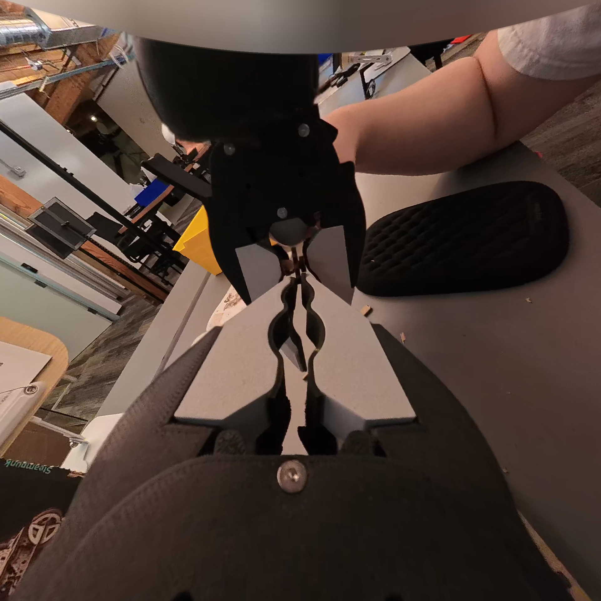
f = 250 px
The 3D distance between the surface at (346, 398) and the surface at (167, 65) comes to 3.5 inches.
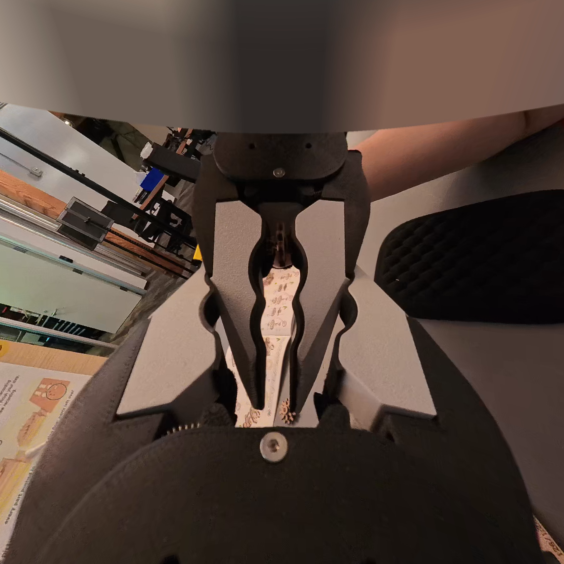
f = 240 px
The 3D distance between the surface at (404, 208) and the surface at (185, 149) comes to 124.2 inches.
